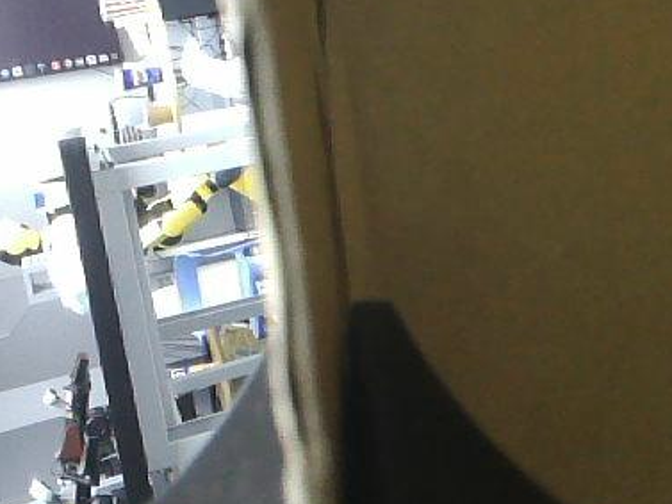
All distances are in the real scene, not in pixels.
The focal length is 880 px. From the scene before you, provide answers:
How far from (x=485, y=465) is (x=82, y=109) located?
664.2 centimetres

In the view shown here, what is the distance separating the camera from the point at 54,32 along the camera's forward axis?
6.133 m

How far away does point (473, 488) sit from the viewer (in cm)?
7.7

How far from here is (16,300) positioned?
6.638 m

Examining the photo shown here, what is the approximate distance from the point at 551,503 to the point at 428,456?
12 millimetres

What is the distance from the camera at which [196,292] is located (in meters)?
6.534

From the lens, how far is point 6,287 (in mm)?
6586

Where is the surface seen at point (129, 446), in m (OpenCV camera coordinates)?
(-0.485, 0.450, 2.150)

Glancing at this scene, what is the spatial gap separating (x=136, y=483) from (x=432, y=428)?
7.223ft

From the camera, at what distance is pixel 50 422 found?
6851 mm

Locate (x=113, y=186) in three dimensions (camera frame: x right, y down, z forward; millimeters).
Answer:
(-532, -158, 2100)

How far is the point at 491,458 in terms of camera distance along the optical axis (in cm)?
8.2

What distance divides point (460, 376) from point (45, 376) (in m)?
7.139

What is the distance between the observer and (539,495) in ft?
0.250

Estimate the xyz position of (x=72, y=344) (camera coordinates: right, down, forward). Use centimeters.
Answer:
(-200.3, 69.3, 685.4)

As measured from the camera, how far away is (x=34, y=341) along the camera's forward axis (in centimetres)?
678.3
